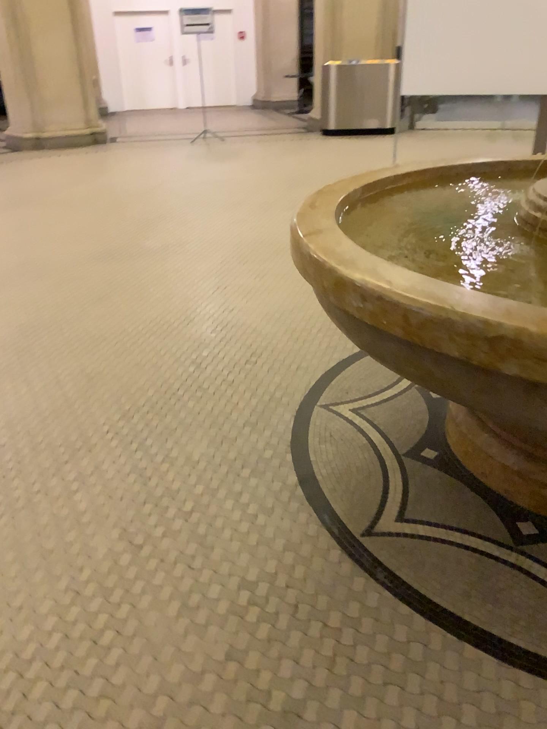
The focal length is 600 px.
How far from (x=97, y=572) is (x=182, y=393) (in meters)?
0.96

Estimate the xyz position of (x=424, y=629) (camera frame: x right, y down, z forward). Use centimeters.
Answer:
(36, 65, 143)

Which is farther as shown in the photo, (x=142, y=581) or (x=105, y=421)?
(x=105, y=421)

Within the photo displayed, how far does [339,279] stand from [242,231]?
3.38 metres

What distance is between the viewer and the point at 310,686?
4.31 ft

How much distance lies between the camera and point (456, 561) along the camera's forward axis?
63.6 inches

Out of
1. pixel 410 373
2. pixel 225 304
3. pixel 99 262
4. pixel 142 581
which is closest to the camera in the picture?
pixel 410 373

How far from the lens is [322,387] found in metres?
2.37

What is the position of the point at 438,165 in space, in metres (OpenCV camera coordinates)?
(0.68, -0.78, 2.46)

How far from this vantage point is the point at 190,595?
5.07 feet

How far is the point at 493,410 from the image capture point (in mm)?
1220

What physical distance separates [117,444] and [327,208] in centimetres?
110

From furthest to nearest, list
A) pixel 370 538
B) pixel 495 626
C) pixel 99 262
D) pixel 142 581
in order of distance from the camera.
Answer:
pixel 99 262, pixel 370 538, pixel 142 581, pixel 495 626

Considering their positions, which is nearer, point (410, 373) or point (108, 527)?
point (410, 373)

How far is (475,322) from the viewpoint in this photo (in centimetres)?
110

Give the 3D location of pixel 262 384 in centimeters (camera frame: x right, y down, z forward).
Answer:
(-4, 12, 251)

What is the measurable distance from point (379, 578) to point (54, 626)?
0.82 metres

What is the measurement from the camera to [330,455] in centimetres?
206

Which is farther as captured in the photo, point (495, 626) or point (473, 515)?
point (473, 515)

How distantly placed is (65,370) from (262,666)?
5.60ft

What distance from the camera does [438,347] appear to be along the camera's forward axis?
1.17 meters

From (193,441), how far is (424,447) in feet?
2.66

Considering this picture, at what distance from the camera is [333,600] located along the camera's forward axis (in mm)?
1511
